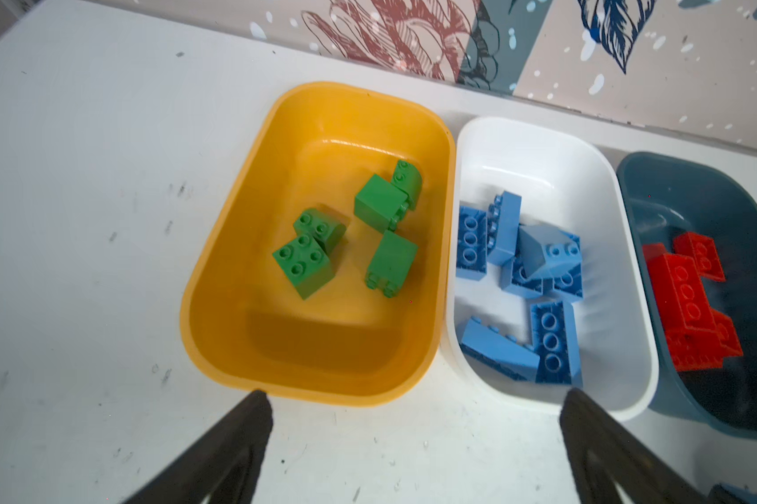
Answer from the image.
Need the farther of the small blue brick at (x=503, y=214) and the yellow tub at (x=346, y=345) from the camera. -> Looks like the small blue brick.
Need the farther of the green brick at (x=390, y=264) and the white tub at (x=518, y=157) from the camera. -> Looks like the white tub.
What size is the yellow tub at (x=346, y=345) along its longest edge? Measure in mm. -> It measures roughly 244 millimeters.
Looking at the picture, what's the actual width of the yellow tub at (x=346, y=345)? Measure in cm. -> Roughly 16.3 centimeters.
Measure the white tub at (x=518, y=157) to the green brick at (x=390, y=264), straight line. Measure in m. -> Estimated: 0.191 meters.
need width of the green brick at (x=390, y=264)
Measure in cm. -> About 3.1 centimeters across.
